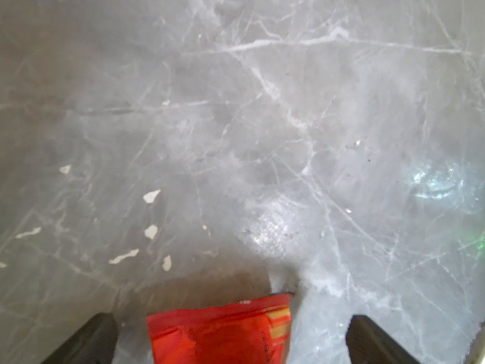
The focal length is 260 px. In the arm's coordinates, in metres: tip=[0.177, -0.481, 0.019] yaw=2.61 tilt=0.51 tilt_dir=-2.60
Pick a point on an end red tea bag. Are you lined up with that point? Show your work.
End red tea bag: pixel (220, 350)
Going straight down, the gripper lands at: (226, 329)
Gap right in the image ≈ -0.002 m
Gap up in the image ≈ -0.007 m
Image right, in the arm's axes = (cos(yaw), sin(yaw)) = (cos(2.61), sin(2.61)) = (-0.862, 0.507)
Image up, in the arm's axes = (-sin(yaw), cos(yaw)) = (-0.507, -0.862)
Move = gap right × image right + gap up × image up = -0.002 × (-0.862, 0.507) + (-0.007) × (-0.507, -0.862) = (0.005, 0.005) m
Target = tip + move = (0.177, -0.481) + (0.005, 0.005) = (0.182, -0.476) m
Distance to move = √(0.005² + 0.005²) = 0.007 m
Lined up (within 0.02 m)? 0.007 < 0.02, so yes
